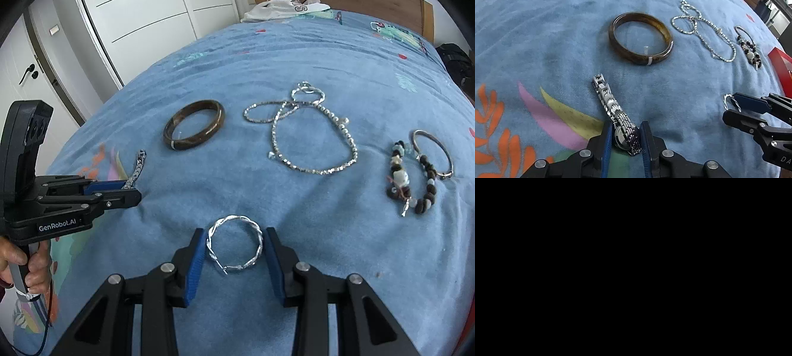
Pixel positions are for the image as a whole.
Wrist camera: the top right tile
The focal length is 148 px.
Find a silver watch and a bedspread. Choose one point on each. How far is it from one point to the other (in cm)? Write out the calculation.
Silver watch: pixel (617, 115), depth: about 11.6 cm
Bedspread: pixel (551, 19), depth: about 15.4 cm
Offset in the image plane: about 13.8 cm
Depth offset = 15.4 - 11.6 = 3.8 cm
Total distance = sqrt(offset in the image plane^2 + depth offset^2) = sqrt(13.8^2 + 3.8^2) = 14.3 cm
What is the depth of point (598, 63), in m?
0.139
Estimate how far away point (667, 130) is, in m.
0.123
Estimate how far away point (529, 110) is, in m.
0.107
